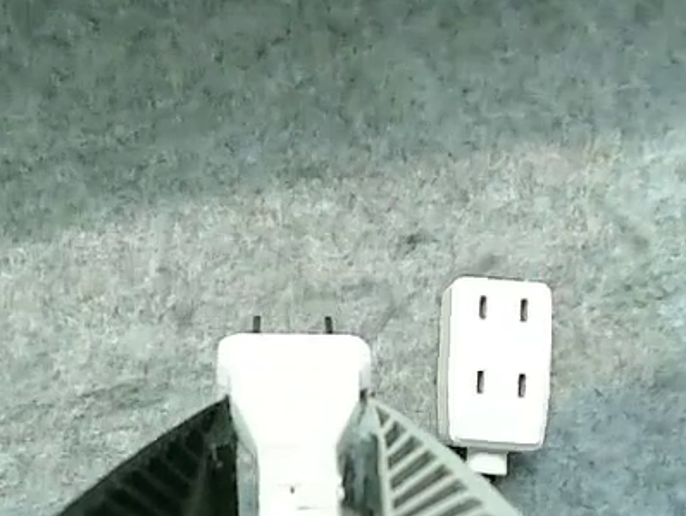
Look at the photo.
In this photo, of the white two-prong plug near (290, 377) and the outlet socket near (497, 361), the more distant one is the outlet socket.
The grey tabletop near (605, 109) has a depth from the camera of 278 millimeters.
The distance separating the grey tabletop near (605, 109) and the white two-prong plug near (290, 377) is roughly 191 millimeters.
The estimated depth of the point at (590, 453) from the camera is 249 millimeters.
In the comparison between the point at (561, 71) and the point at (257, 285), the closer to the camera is the point at (257, 285).
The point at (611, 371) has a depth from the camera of 256 millimeters.
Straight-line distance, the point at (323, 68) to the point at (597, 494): 161 millimeters.
